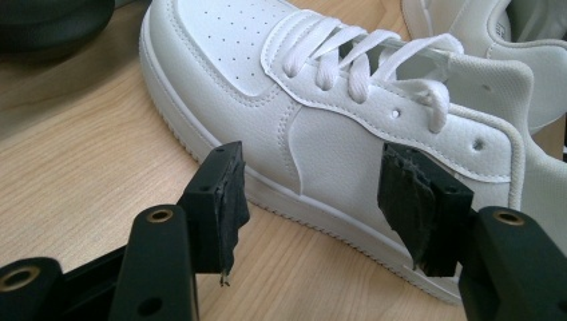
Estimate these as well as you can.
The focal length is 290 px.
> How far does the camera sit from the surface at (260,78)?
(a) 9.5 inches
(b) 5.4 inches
b
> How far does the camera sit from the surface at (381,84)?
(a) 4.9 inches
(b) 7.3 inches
a
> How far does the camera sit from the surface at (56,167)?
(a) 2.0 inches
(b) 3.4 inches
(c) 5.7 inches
c
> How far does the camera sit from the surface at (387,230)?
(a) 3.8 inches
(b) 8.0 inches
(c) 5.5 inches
c
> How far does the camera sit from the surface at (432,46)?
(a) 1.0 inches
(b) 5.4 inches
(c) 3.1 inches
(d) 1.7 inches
b
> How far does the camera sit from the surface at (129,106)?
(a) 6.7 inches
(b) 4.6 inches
a
